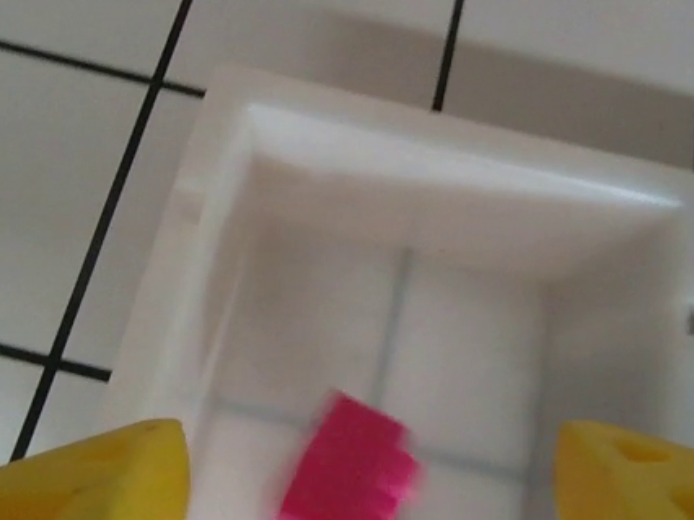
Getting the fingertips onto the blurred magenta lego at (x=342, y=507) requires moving 1cm left, 7cm down and 5cm forward.
